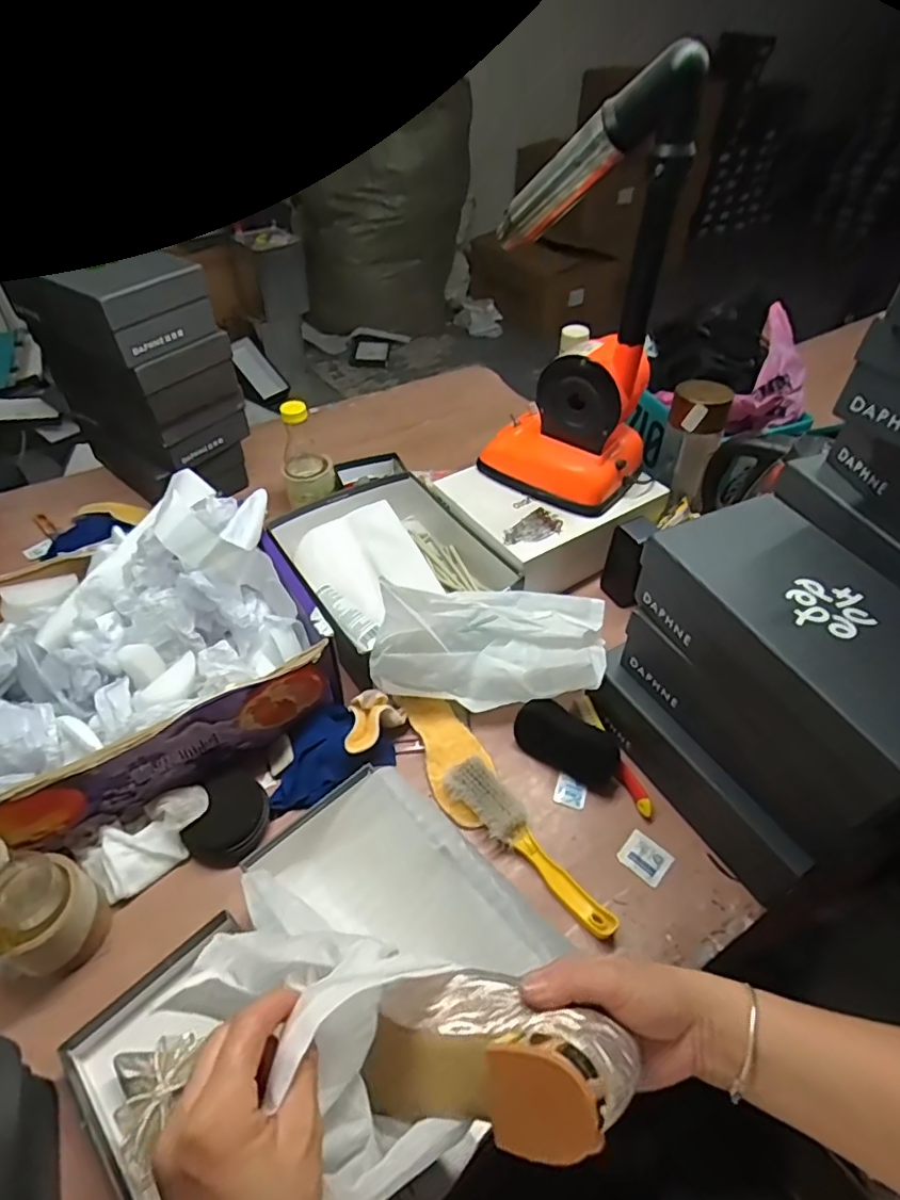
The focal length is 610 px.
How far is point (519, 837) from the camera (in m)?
0.641
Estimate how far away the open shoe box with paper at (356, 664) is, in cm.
91.8
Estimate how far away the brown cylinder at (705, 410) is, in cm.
91.0
